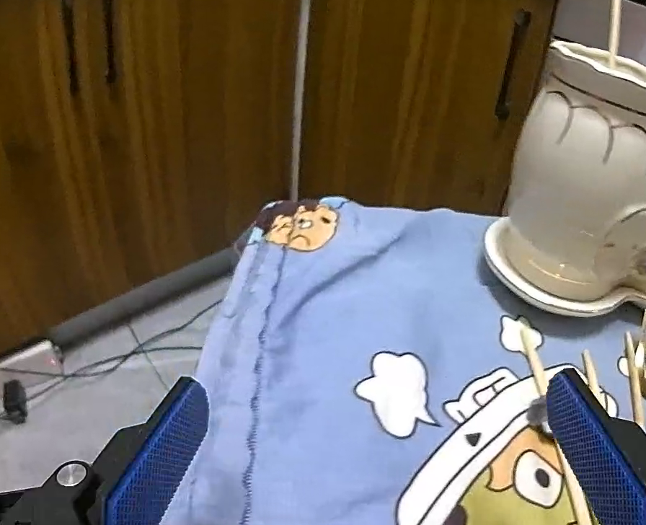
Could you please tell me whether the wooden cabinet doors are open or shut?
They are shut.
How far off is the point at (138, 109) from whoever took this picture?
64.7 cm
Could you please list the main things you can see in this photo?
There are wooden cabinets, a blue cartoon-print cloth, a white ceramic container on a saucer-like base, thin wooden sticks, dark cables on a tiled floor, and two gripper fingers with blue pads.
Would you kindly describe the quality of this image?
The scene is fairly evenly lit, but the image is somewhat soft and lacks fine detail.
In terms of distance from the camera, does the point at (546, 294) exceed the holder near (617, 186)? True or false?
True
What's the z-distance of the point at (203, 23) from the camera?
63.6 cm
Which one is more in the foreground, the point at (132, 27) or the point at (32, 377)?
The point at (132, 27)
